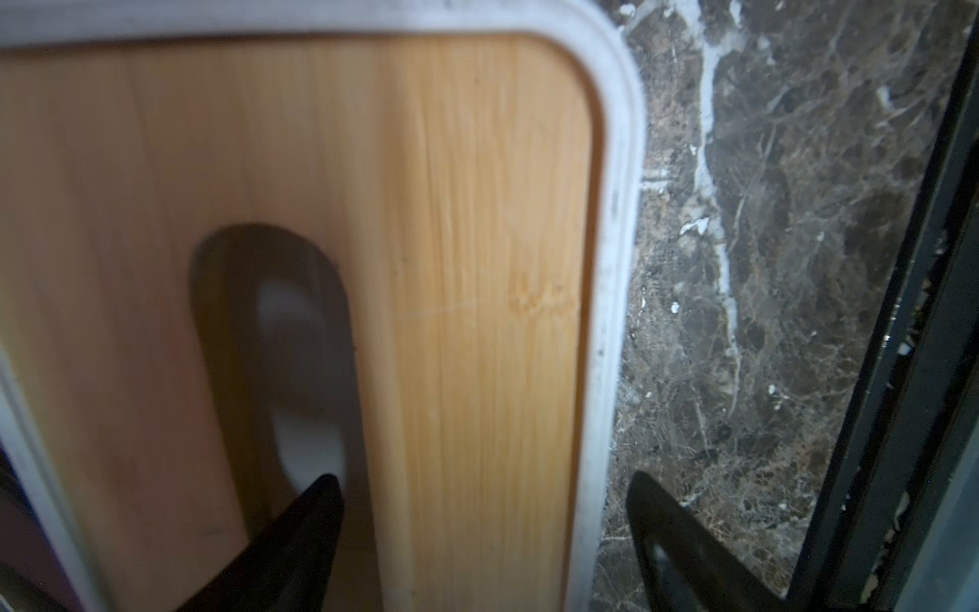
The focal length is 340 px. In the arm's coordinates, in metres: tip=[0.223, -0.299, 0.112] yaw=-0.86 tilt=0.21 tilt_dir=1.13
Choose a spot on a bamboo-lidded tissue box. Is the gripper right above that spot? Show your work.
Bamboo-lidded tissue box: at (477, 265)
Going straight down, the gripper lands at: (481, 491)
Error right in the picture: about 0.000 m
Error up in the picture: about 0.063 m
Picture right, in the arm's axes = (cos(yaw), sin(yaw)) = (cos(-0.86), sin(-0.86)) = (0.652, -0.758)
Picture up, in the arm's axes = (-sin(yaw), cos(yaw)) = (0.758, 0.652)
Move = error right * picture right + error up * picture up = 0.000 * (0.652, -0.758) + 0.063 * (0.758, 0.652) = (0.048, 0.041) m
Target = tip + move = (0.223, -0.299) + (0.048, 0.041) = (0.271, -0.258) m
Length of the move = sqrt(0.048^2 + 0.041^2) = 0.063 m
Lined up (within 0.02 m)? 0.063 >= 0.02, so no
